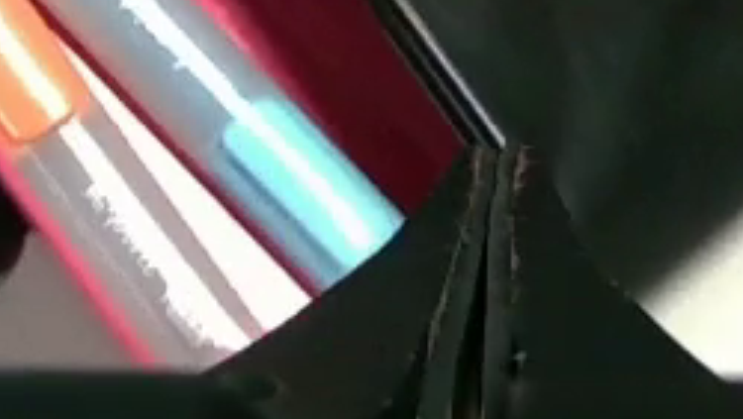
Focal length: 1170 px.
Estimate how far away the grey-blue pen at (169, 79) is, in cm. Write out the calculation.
Actual size ≈ 2.3 cm
Edge pixels: (139, 108), (221, 30)
Size in pixels = √((221 - 139)² + (108 - 30)²) = 113 px
Distance = focal length · actual size / size in pixels = 1170 · 2.3 / 113 = 23.8 cm
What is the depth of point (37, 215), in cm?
20.1
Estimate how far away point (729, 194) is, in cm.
24.1
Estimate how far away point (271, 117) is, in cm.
24.3
